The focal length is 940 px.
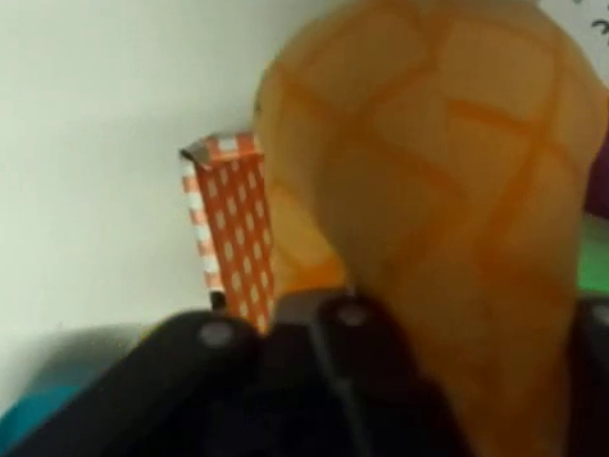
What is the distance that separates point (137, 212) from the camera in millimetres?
407

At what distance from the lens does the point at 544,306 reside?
13.1 cm

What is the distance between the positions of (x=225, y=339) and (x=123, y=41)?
0.277 metres

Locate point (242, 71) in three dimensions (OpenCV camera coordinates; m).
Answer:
(-0.025, -0.064, 0.377)

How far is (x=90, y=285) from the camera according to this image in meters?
0.423

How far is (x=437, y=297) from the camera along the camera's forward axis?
0.128 meters

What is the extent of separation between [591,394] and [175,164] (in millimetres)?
291

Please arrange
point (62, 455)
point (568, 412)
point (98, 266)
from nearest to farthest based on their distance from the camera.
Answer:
1. point (62, 455)
2. point (568, 412)
3. point (98, 266)

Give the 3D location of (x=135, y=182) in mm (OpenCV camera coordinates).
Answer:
(-73, -20, 401)

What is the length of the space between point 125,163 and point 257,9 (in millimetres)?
88

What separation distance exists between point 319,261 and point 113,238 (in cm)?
28.1

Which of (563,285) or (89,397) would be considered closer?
(89,397)

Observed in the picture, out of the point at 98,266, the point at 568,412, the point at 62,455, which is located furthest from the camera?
the point at 98,266

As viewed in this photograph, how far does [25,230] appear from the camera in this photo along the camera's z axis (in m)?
0.414

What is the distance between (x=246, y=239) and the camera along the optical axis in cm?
31.0

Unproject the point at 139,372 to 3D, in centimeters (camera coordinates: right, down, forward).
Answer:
(-2.0, 1.7, 11.4)

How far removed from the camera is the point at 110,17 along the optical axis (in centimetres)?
37.1

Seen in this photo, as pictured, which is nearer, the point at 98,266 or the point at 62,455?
the point at 62,455

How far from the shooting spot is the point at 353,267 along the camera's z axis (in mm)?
133

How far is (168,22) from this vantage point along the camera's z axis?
14.59 inches

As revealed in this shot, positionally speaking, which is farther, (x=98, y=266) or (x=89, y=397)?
(x=98, y=266)

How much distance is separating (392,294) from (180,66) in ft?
0.877

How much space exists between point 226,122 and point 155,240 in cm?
6.4
